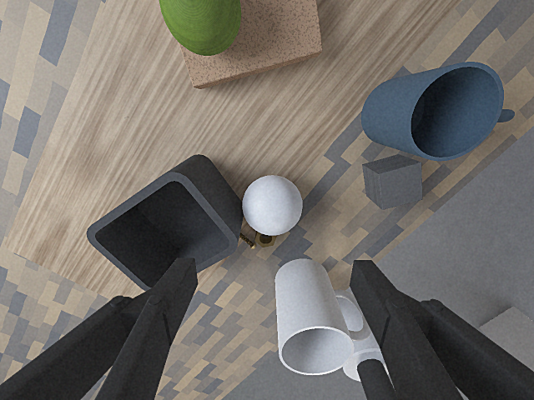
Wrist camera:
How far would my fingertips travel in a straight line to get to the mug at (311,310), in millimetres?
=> 144 mm
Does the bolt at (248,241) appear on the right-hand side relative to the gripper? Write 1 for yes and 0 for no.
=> 0
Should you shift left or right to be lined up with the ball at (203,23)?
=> left
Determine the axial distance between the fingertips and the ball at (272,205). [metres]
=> 0.096 m
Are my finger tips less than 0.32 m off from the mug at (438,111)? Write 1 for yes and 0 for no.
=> 1
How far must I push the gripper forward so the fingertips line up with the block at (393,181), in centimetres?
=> 11.9 cm
